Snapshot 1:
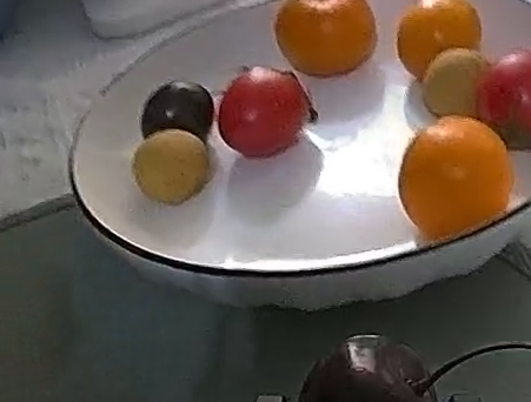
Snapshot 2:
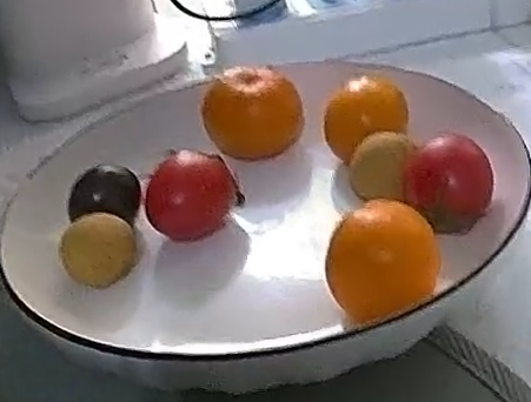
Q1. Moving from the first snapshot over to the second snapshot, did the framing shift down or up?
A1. up

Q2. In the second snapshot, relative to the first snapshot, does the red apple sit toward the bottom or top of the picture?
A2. bottom

